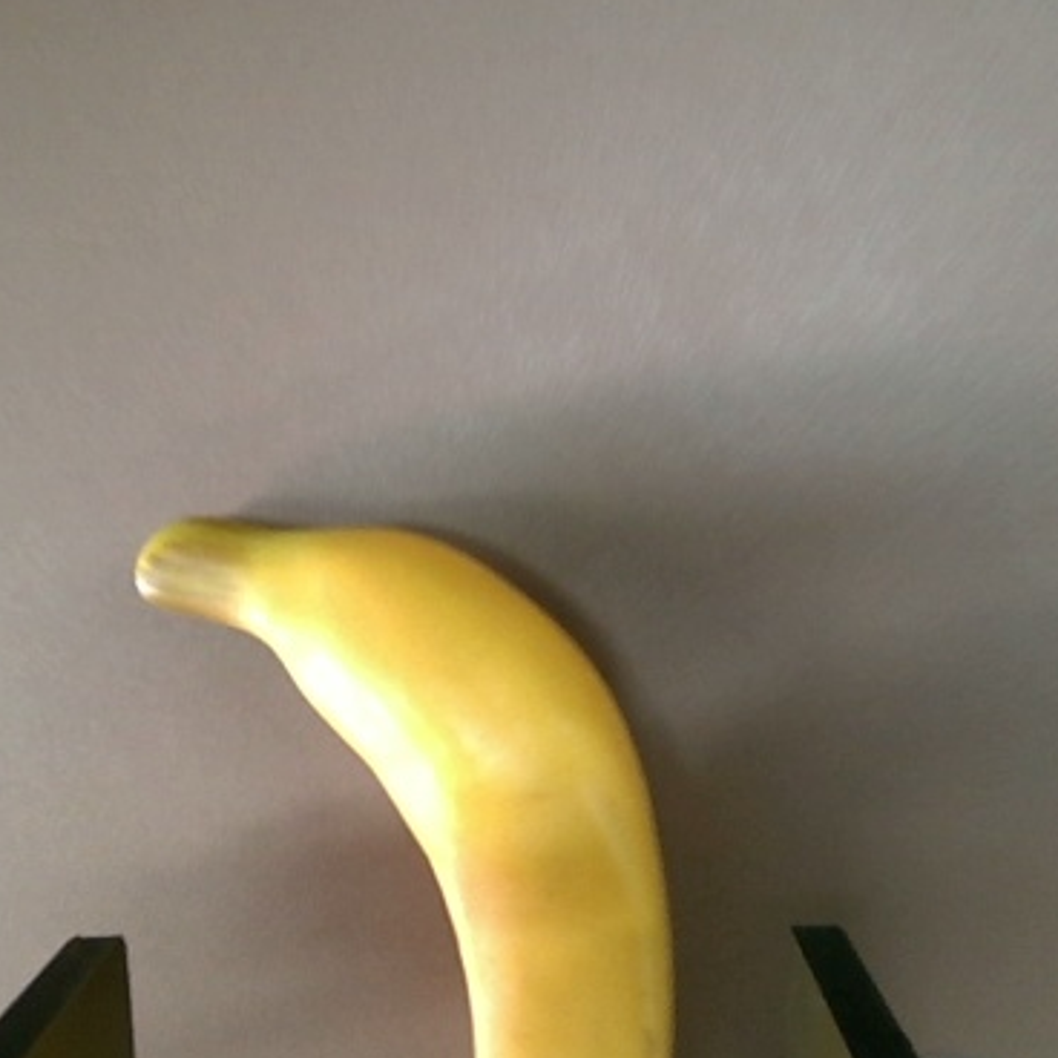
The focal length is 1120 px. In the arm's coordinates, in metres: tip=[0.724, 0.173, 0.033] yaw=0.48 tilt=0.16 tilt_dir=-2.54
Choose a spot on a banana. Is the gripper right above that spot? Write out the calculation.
Banana: pixel (501, 840)
Spot straight below the gripper: (483, 918)
Error right in the image ≈ 0.003 m
Error up in the image ≈ 0.013 m
Image right, in the arm's axes = (cos(yaw), sin(yaw)) = (cos(0.48), sin(0.48)) = (0.887, 0.462)
Image up, in the arm's axes = (-sin(yaw), cos(yaw)) = (-0.462, 0.887)
Move = error right × image right + error up × image up = 0.003 × (0.887, 0.462) + 0.013 × (-0.462, 0.887) = (-0.003, 0.013) m
Goal = tip + move = (0.724, 0.173) + (-0.003, 0.013) = (0.721, 0.186) m
Length of the move = √((-0.003)² + 0.013²) = 0.013 m
Lined up (within 0.02 m)? 0.013 < 0.02, so yes
